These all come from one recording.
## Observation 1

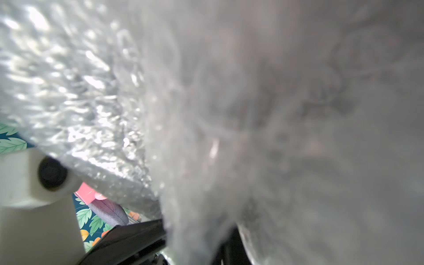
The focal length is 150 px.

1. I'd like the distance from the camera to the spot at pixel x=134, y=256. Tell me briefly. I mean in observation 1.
9.6 cm.
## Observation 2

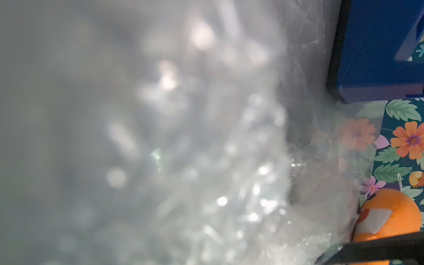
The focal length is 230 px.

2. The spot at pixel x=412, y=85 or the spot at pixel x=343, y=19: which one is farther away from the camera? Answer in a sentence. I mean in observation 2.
My answer is the spot at pixel x=343, y=19.
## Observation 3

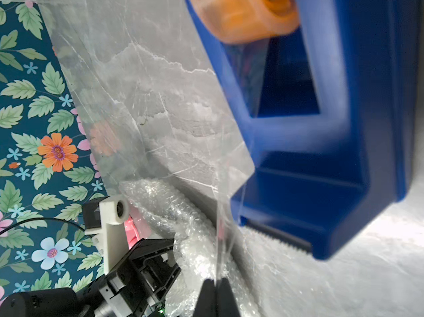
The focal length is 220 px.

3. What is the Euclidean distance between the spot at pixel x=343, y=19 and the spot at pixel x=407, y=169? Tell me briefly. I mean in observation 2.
roughly 55.0 cm
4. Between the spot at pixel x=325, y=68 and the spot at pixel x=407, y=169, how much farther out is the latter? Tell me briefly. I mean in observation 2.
Close to 36.3 cm.
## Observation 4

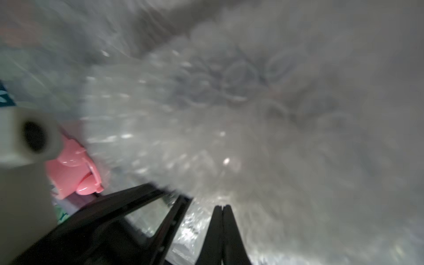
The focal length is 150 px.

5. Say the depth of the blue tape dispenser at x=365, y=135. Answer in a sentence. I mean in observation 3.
It's 7.4 cm away.
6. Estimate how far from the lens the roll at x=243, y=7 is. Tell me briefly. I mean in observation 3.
6.3 cm.
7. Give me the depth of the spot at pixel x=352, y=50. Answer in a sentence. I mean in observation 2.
That's 19.4 cm.
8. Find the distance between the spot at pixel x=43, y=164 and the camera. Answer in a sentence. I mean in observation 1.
The depth is 7.6 cm.
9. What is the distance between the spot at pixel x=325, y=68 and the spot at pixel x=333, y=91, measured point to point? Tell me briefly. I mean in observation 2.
Straight line: 2.1 cm.
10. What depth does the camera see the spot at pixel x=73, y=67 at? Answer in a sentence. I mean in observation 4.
I'd estimate 14.2 cm.
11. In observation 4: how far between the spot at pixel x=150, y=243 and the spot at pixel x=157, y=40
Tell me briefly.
Looks like 13.1 cm.
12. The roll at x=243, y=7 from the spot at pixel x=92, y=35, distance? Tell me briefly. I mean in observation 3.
Just about 36.3 cm.
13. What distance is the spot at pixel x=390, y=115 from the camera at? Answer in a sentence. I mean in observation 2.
The camera is 57.9 cm from the spot at pixel x=390, y=115.
